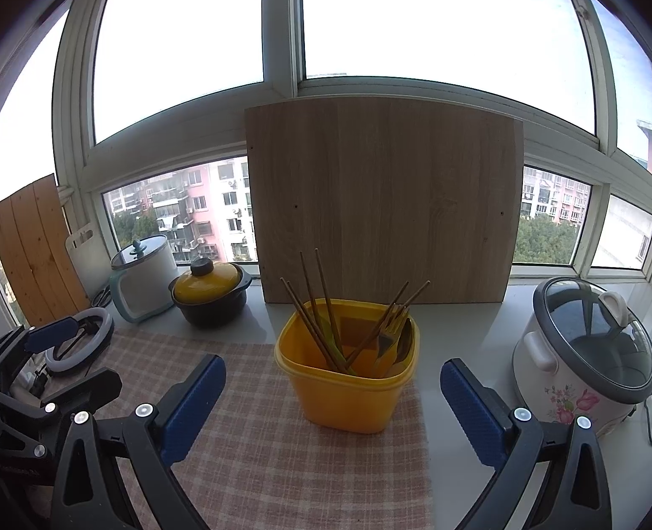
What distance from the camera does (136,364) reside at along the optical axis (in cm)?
38.5

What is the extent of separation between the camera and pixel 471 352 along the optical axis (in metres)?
0.39

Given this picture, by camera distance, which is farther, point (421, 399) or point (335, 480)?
point (421, 399)

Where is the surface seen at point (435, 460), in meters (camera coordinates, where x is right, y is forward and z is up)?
(0.137, 0.234, -0.242)

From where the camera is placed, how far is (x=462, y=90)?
0.41 meters

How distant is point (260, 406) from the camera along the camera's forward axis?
0.33 meters

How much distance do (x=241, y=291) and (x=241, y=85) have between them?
0.44m

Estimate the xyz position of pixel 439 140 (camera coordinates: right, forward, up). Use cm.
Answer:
(20.3, 39.9, 22.9)

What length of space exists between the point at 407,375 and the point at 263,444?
21.7 cm

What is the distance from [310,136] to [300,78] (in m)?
0.16

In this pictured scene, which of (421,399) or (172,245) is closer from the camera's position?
(421,399)

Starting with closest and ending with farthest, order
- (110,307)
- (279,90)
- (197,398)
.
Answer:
(197,398)
(279,90)
(110,307)

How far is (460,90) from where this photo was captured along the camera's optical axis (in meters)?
0.41

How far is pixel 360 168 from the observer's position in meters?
0.44

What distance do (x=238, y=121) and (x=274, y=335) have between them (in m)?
0.43

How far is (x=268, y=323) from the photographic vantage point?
50.0 cm

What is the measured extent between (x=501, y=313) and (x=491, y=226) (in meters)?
0.19

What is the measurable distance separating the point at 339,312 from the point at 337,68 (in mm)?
496

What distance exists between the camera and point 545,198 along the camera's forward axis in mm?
511

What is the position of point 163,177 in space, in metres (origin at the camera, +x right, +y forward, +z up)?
(-0.439, 0.575, 0.244)

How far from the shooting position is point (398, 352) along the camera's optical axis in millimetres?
280

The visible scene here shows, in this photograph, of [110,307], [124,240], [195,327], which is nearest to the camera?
[195,327]

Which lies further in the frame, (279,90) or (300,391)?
(279,90)
